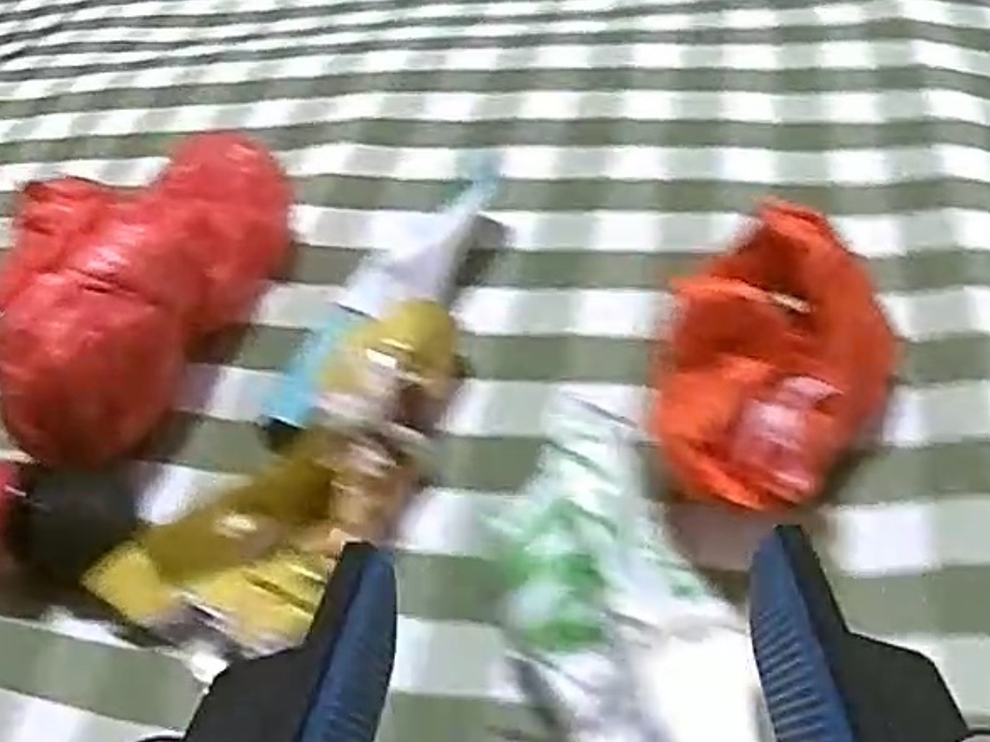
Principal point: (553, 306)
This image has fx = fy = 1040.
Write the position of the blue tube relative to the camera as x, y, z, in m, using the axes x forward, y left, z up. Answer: (0.220, 0.036, 0.009)
